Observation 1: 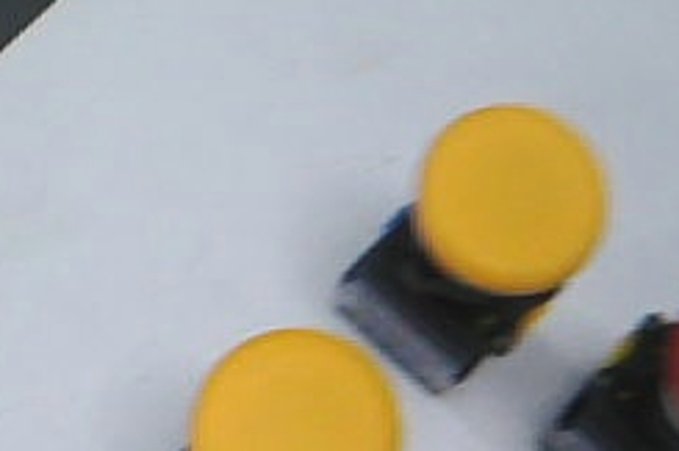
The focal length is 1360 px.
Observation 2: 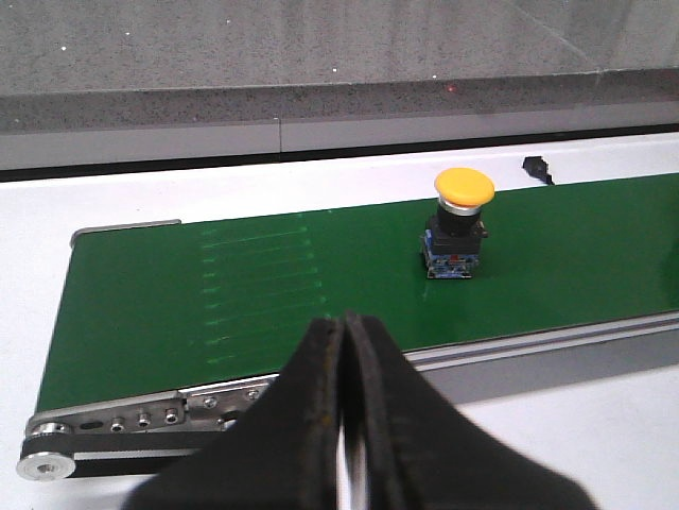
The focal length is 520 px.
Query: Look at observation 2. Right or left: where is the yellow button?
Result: right
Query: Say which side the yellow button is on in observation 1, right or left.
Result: right
